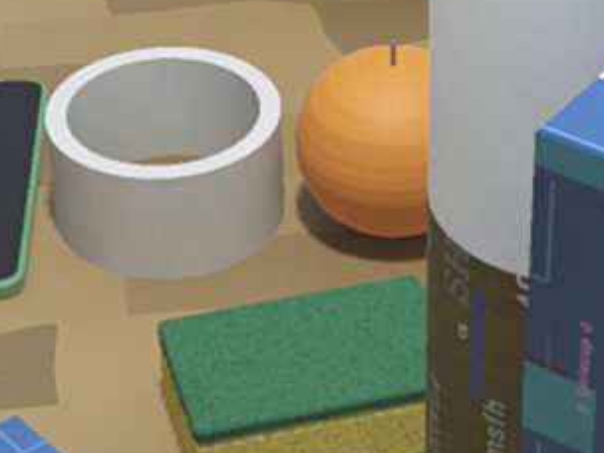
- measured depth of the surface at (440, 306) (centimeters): 65.8
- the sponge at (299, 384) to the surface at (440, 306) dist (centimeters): 12.9
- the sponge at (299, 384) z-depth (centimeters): 77.6
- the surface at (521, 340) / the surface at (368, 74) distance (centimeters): 24.6
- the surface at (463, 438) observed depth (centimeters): 67.3
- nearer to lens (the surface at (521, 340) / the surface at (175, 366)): surface at (521, 340)
